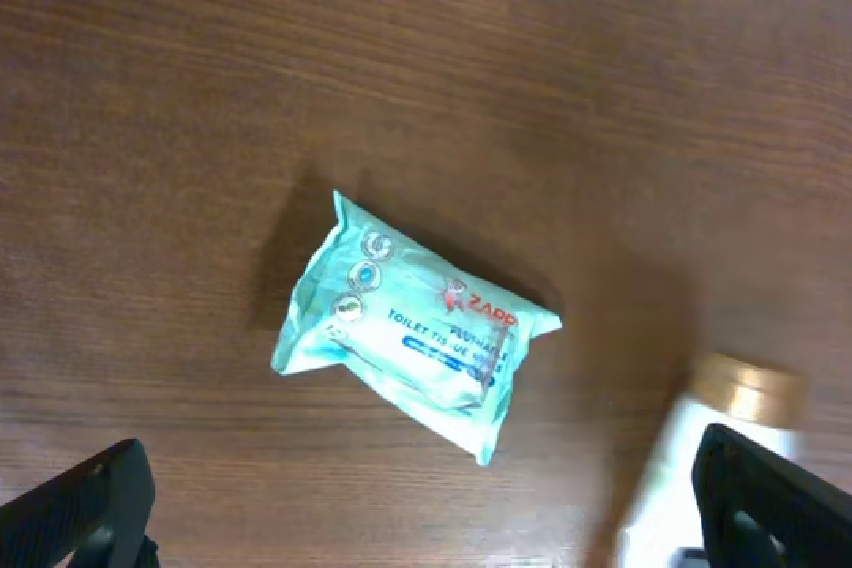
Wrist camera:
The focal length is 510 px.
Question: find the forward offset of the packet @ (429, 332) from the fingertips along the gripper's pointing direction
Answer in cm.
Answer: About 12.0 cm.

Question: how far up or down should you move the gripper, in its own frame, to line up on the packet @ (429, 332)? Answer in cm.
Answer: 4.4 cm down.

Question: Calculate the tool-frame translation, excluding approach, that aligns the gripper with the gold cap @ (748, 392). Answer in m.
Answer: 0.197 m right; 0.113 m down.

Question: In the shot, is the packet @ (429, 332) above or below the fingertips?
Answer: Above.

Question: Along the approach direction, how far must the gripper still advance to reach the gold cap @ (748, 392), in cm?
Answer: About 16.7 cm.

